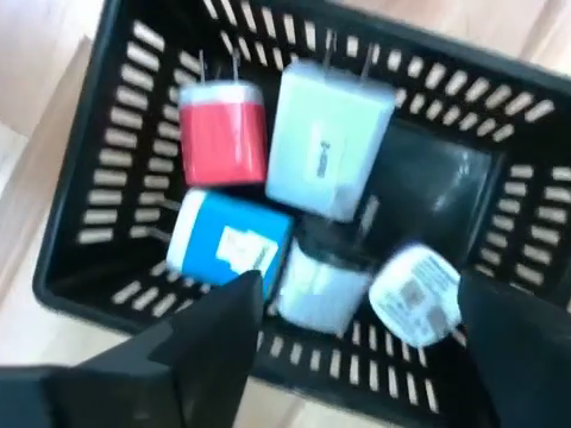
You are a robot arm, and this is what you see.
To move the view from the red block seen at (226, 138) over to the white block seen at (327, 140), should the frame pan right or left?
Answer:
Right.
If this shot were printed on clear film and looked at from the front, would the white block seen at (327, 140) appear on the right or left of the red block seen at (226, 138)?
Answer:
Right.
